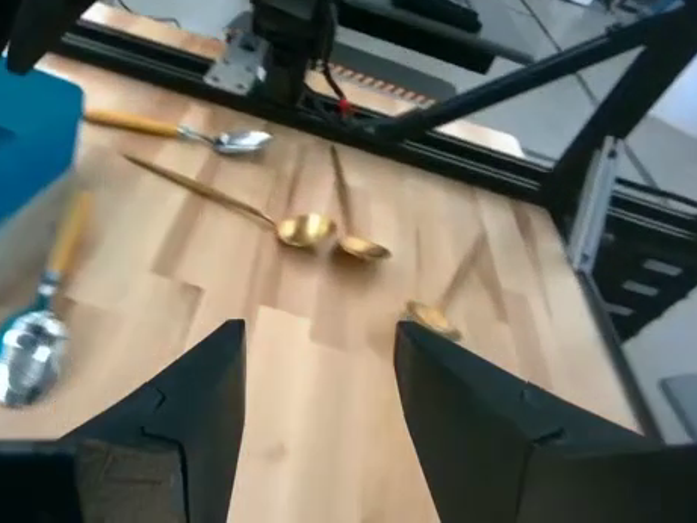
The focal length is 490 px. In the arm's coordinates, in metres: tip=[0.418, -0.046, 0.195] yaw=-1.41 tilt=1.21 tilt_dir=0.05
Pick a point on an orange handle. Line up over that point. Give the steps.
Orange handle: pixel (117, 120)
Spot straight below the gripper: below the image
Gap right in the image ≈ -0.129 m
Gap up in the image ≈ 0.389 m
Image right, in the arm's axes = (cos(yaw), sin(yaw)) = (cos(-1.41), sin(-1.41)) = (0.160, -0.987)
Image up, in the arm's axes = (-sin(yaw), cos(yaw)) = (0.987, 0.160)
Move = gap right * image right + gap up * image up = -0.129 * (0.160, -0.987) + 0.389 * (0.987, 0.160) = (0.363, 0.190) m
Goal = tip + move = (0.418, -0.046) + (0.363, 0.190) = (0.781, 0.144) m
Distance to move = sqrt(0.363^2 + 0.190^2) = 0.410 m
Already lined up (within 0.02 m)? 0.410 >= 0.02, so no
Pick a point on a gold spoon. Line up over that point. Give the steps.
Gold spoon: pixel (301, 230)
Spot straight below the gripper: below the image
Gap right in the image ≈ 0.057 m
Gap up in the image ≈ 0.261 m
Image right, in the arm's axes = (cos(yaw), sin(yaw)) = (cos(-1.41), sin(-1.41)) = (0.160, -0.987)
Image up, in the arm's axes = (-sin(yaw), cos(yaw)) = (0.987, 0.160)
Move = gap right * image right + gap up * image up = 0.057 * (0.160, -0.987) + 0.261 * (0.987, 0.160) = (0.267, -0.014) m
Goal = tip + move = (0.418, -0.046) + (0.267, -0.014) = (0.685, -0.060) m
Distance to move = sqrt(0.267^2 + (-0.014)^2) = 0.267 m
Already lined up (within 0.02 m)? 0.267 >= 0.02, so no
